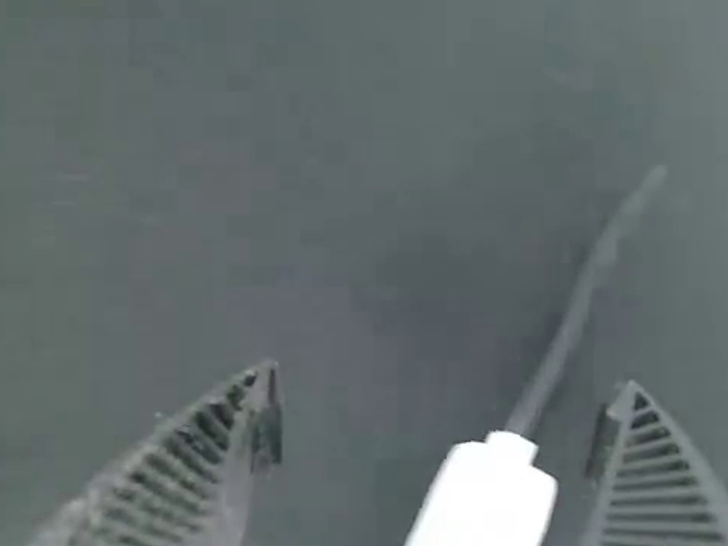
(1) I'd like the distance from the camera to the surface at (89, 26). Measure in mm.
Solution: I'd estimate 225 millimeters.
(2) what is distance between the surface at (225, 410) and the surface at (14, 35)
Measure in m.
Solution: roughly 0.17 meters
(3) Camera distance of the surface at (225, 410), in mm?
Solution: Depth: 114 millimeters.
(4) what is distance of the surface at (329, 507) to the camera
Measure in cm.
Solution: 22 centimeters.
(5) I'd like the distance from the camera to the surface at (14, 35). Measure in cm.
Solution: Roughly 22 centimeters from the viewpoint.
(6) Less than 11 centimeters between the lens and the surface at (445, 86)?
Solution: no
